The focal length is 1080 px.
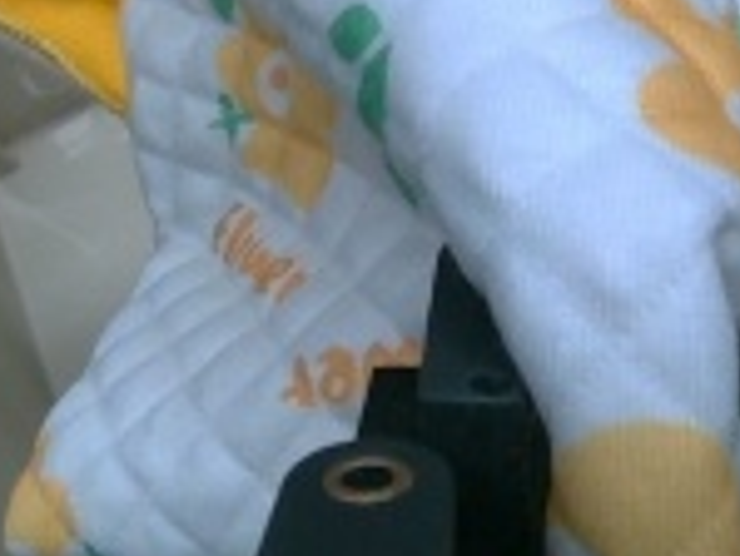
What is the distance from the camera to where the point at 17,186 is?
0.339 m

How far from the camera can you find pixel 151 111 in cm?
15.0

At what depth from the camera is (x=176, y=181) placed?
146mm

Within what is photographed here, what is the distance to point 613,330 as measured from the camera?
2.90 inches

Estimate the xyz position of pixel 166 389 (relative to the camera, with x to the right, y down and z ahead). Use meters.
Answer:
(-0.022, 0.012, 0.125)

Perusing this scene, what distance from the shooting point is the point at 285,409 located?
0.111 m

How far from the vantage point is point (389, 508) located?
2.73 inches

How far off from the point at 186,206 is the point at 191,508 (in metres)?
0.044

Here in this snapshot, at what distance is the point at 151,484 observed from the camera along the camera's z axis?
118mm

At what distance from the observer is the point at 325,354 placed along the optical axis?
0.110m

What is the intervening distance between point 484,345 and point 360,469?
0.014m

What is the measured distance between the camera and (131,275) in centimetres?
32.5

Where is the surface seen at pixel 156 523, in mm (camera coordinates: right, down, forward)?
(-22, 26, 117)

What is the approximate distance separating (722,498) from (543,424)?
0.013 metres

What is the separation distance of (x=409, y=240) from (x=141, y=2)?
2.68 inches

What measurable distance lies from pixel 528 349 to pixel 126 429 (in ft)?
0.202

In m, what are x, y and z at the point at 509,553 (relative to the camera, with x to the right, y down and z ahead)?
(0.010, 0.020, 0.077)
